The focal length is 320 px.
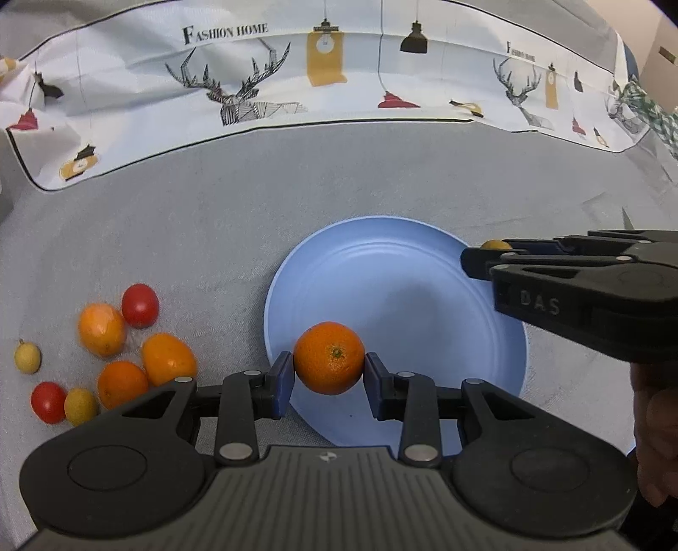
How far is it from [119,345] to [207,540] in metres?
0.202

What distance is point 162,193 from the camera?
29.0 cm

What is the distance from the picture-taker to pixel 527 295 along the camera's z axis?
0.338ft

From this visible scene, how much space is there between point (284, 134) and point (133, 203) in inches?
7.95

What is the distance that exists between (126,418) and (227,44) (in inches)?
19.23

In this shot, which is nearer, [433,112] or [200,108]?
[200,108]

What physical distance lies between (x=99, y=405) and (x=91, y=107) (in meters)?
0.420

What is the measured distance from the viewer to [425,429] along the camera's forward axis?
6.9cm

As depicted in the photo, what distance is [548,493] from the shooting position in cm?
4.0

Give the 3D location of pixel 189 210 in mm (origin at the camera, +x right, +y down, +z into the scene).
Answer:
(-138, -72, 281)

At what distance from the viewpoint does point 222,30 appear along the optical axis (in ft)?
1.073

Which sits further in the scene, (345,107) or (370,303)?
(345,107)

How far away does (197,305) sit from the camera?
0.230 meters

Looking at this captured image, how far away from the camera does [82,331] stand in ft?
0.559

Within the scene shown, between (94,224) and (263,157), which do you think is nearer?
(94,224)

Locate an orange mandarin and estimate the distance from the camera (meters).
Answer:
(329,358), 0.145 meters

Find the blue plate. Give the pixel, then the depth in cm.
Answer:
[407,271], 26.5 cm

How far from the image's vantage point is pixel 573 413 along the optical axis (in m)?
0.209

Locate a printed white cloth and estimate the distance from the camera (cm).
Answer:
[254, 85], 41.1 cm

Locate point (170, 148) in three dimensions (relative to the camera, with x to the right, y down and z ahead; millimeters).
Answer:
(-201, -169, 331)
